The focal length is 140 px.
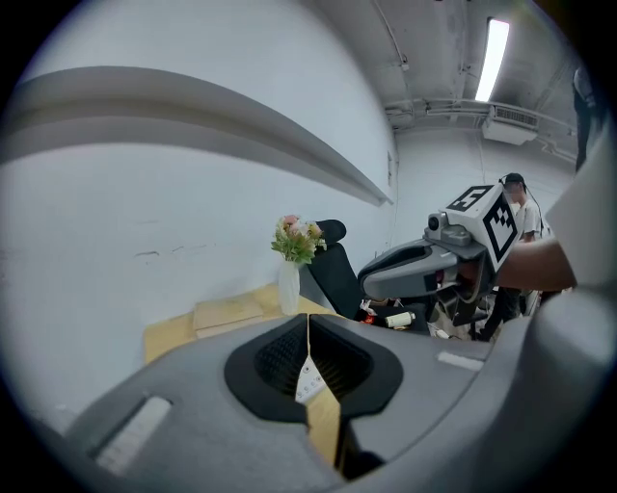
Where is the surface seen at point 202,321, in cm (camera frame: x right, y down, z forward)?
(-33.2, 23.9, 36.5)

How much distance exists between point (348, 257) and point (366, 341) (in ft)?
4.89

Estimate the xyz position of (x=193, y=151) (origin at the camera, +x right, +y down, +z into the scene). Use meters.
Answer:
(-0.404, -0.327, 0.375)

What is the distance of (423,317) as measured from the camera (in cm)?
79.0

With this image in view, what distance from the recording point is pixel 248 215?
0.59 meters

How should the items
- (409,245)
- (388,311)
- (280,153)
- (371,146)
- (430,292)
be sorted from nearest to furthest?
1. (430,292)
2. (409,245)
3. (280,153)
4. (388,311)
5. (371,146)

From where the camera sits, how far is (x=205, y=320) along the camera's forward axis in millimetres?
371

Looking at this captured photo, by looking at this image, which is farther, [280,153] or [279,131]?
[280,153]

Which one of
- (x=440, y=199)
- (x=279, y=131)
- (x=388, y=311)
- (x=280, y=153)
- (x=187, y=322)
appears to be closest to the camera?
(x=187, y=322)

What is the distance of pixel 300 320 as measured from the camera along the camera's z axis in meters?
0.10

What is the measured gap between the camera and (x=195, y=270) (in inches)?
17.68

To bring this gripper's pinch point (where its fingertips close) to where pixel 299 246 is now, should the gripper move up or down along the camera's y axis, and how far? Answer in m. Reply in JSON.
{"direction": "up", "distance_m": 0.050}

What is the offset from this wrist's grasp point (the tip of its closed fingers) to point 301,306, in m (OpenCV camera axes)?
(-0.040, 0.202, 0.461)

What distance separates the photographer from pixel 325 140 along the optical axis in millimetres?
672

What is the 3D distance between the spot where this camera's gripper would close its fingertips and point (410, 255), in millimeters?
151

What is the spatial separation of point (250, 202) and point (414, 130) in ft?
12.35

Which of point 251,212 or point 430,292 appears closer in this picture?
point 430,292

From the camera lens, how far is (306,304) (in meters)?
0.58

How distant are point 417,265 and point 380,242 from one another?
2.74m

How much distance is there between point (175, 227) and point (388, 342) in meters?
0.59

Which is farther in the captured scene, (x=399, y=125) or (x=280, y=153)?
(x=399, y=125)

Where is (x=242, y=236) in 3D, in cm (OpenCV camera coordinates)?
(-28.3, -3.7, 58.7)

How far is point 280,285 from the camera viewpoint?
1.641ft

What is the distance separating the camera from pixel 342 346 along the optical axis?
6.6cm

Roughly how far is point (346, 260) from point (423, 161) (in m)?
2.91

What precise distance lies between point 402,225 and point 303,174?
2.54 meters

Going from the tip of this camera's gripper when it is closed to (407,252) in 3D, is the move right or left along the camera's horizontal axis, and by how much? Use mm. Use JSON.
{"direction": "right", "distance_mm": 127}
